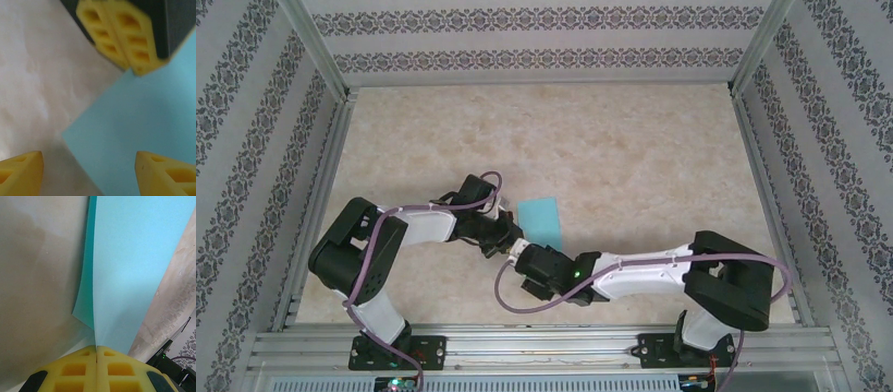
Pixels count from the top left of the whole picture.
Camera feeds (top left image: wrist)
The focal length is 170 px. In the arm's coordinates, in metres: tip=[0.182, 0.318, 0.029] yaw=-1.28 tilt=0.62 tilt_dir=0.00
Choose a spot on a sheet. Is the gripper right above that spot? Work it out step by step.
Sheet: at (156, 116)
Spot straight below the gripper: (82, 152)
Offset right in the image ≈ 0.058 m
Offset up in the image ≈ 0.024 m
Image right, in the arm's axes = (cos(yaw), sin(yaw)) = (cos(-1.28), sin(-1.28)) = (0.287, -0.958)
Image up, in the arm's axes = (-sin(yaw), cos(yaw)) = (0.958, 0.287)
Move = offset right * image right + offset up * image up = 0.058 * (0.287, -0.958) + 0.024 * (0.958, 0.287) = (0.040, -0.049) m
Target = tip + move = (0.182, 0.318) + (0.040, -0.049) = (0.222, 0.269) m
Length of the move = sqrt(0.040^2 + (-0.049)^2) = 0.063 m
Lined up (within 0.02 m)? 0.063 >= 0.02, so no
